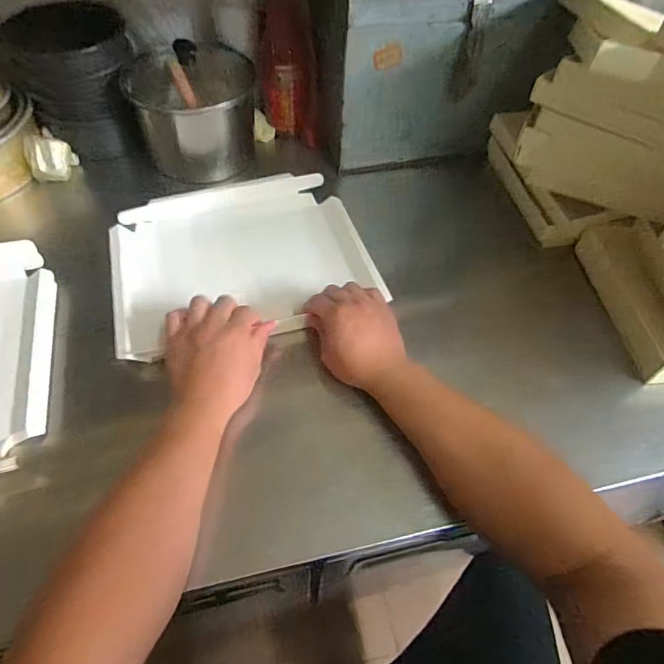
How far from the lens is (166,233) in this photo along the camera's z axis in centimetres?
65.1

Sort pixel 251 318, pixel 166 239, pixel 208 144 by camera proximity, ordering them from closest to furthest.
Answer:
pixel 251 318
pixel 166 239
pixel 208 144

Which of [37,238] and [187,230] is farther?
[37,238]

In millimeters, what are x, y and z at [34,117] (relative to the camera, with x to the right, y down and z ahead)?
(-444, -319, 698)

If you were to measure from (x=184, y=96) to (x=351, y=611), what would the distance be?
1078mm

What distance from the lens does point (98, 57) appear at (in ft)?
2.24

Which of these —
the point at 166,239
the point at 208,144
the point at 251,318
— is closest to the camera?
the point at 251,318

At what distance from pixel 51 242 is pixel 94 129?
0.20m

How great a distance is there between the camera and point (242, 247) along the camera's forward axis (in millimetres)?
670

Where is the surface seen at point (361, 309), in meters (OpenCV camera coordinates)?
(0.033, -0.025, 0.517)

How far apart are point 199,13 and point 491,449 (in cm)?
74.2

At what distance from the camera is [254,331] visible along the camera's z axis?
0.52m

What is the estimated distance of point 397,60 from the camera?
630 millimetres

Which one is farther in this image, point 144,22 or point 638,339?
point 144,22

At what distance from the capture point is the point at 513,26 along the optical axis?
624 mm

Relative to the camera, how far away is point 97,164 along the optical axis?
75.1 centimetres

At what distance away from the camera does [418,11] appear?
58.4 cm

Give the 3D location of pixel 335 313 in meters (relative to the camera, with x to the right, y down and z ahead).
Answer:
(0.004, -0.020, 0.511)

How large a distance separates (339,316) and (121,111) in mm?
515

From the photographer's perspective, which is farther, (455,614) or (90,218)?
(90,218)

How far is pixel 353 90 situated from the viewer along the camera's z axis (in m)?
0.65

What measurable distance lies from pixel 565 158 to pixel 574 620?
50.2 cm

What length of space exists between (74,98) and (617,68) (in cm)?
71.1
